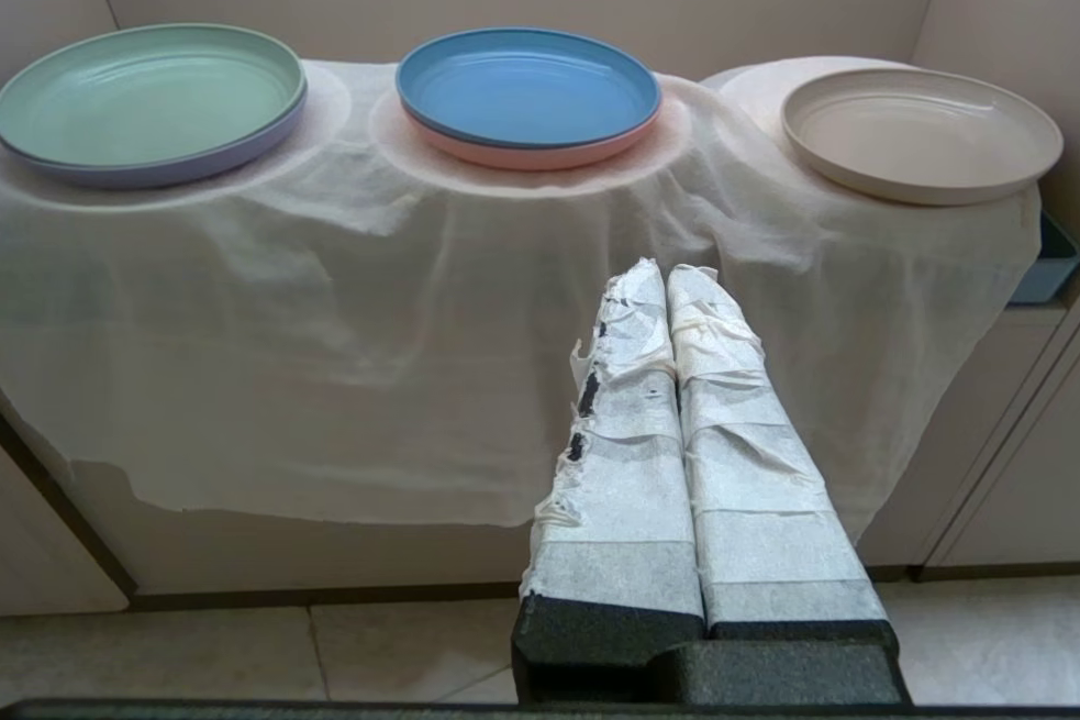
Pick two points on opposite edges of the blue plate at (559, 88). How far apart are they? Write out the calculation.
Physical span: about 19.8 cm
Edge pixels: (398, 88), (659, 88)
Span in pixels = 659 - 398 = 261 px
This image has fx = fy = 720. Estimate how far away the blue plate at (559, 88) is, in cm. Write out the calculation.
Distance = focal length * physical span / span in pixels = 720 * 19.8 / 261 = 54.6 cm
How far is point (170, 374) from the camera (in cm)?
45.5
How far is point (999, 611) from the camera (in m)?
0.791
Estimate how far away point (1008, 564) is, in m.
0.798
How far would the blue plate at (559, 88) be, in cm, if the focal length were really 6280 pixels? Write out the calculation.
Distance = focal length * physical span / span in pixels = 6280 * 19.8 / 261 = 476.4 cm
